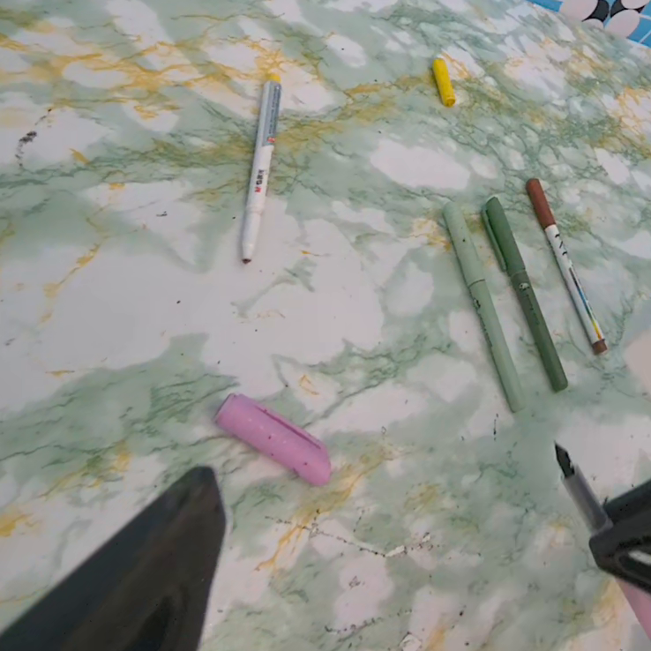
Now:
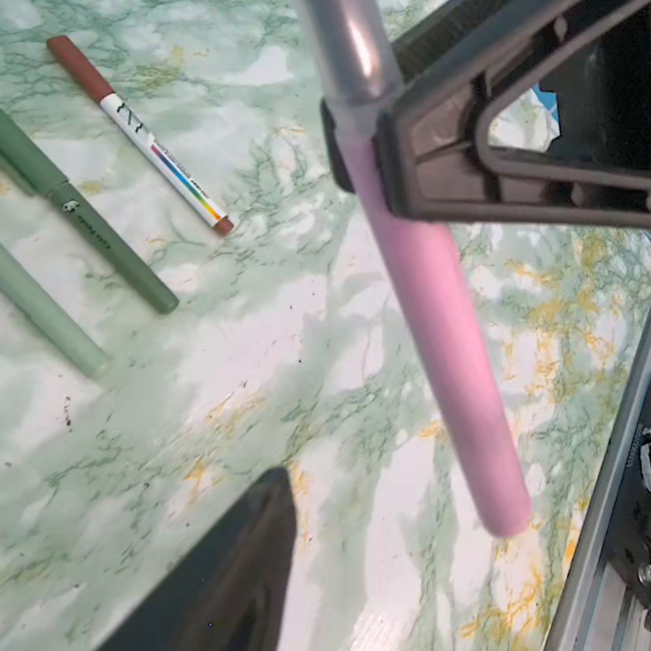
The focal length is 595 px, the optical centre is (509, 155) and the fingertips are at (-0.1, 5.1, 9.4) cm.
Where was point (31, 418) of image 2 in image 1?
[477, 415]
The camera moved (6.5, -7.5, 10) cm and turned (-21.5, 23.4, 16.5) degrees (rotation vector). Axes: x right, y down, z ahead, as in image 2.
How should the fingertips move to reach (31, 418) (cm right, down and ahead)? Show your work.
Match in image 1: (477, 415)
Lens distortion: small
Without the rotation = (477, 415) rotated by (21.5, -23.4, -16.5) degrees = (276, 222)
Parallax in x = 276 − 31 = 245 px
Pixels from centre = 276 − 509 = -233 px
Depth = (focal length × move right − pixels from centre × move ahead) ÷ parallax = (595 × 6.5 − (-233) × 10) ÷ 245 = (3867.5 − (-2330)) ÷ 245 = 6197.5 ÷ 245 = 25.3 cm
Right of the camera ≈ -20.5 cm
Down from the camera ≈ 10.5 cm
Offset = (right, down, depth) − fingertips = (-20.5, 10.5, 25.3) − (-0.1, 5.1, 9.4) = (-20.4, 5.4, 15.9) cm
Would the fingertips close on that exact spot? no
